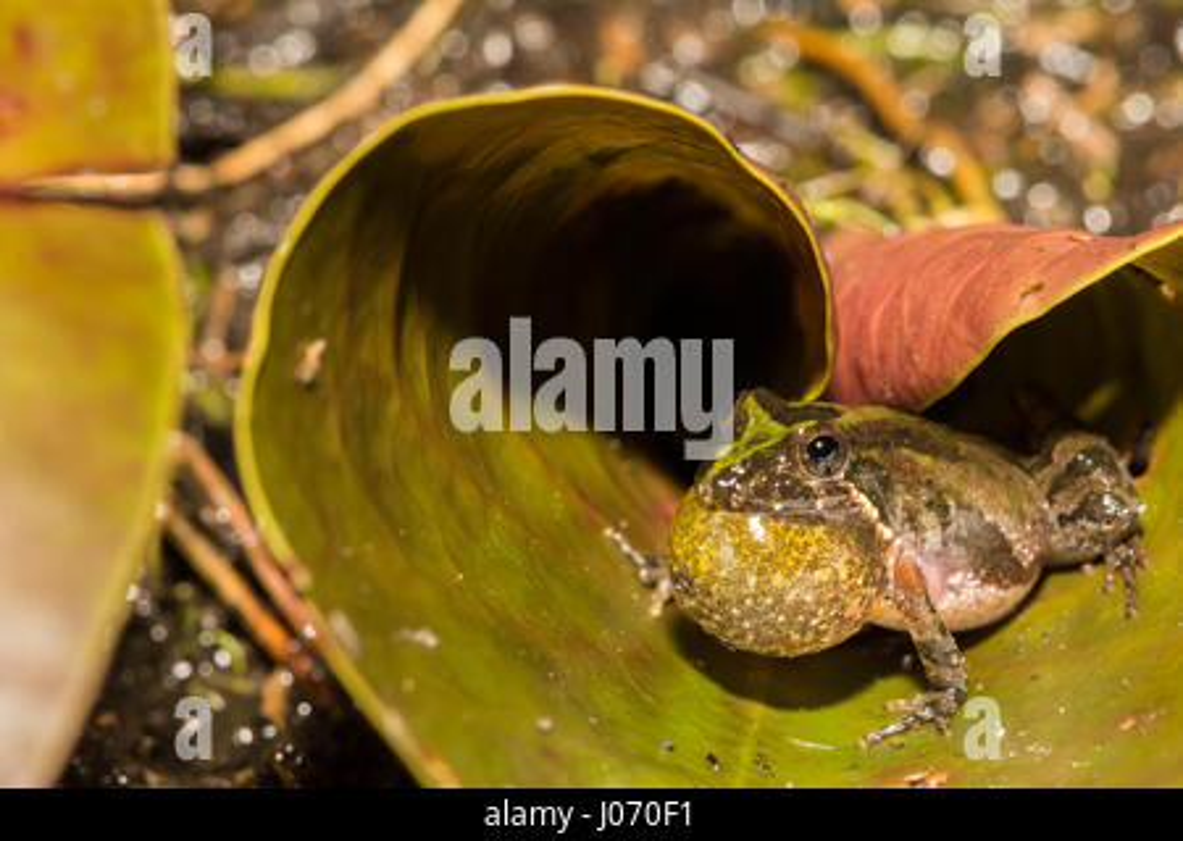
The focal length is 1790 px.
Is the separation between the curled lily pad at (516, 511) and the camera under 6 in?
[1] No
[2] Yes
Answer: 2
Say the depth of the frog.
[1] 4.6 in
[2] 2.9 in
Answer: 1
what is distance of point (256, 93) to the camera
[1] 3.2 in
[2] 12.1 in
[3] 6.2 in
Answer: 3
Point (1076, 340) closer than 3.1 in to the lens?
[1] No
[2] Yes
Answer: 1
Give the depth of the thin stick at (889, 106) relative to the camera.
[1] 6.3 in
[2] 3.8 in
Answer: 1
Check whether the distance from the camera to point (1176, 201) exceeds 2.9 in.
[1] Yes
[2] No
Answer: 1
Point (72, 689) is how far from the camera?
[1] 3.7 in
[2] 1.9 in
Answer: 1
